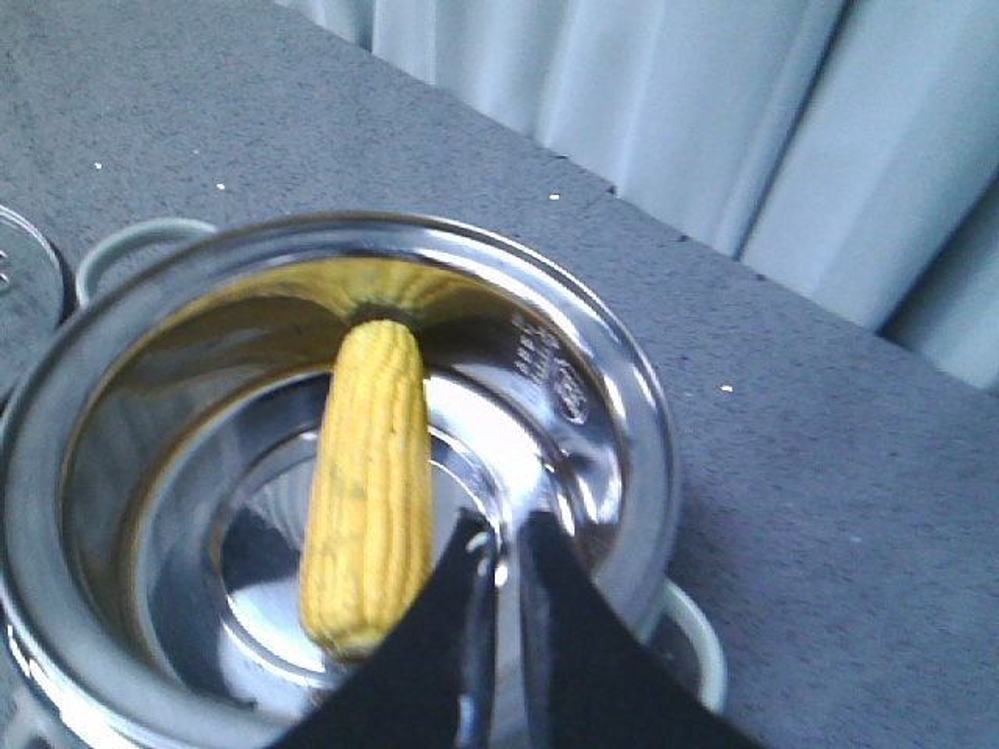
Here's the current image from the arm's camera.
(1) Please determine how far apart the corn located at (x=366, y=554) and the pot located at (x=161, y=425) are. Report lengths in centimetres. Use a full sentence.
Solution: Measured in 3D, the distance from the corn located at (x=366, y=554) to the pot located at (x=161, y=425) is 11.4 centimetres.
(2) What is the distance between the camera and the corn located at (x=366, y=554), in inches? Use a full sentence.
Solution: The corn located at (x=366, y=554) has a depth from the camera of 11.2 inches.
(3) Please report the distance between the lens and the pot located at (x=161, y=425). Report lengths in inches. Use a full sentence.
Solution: Seen from the camera, the pot located at (x=161, y=425) lies at a depth of 13.0 inches.
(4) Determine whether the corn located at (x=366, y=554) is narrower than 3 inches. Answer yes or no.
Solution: Yes
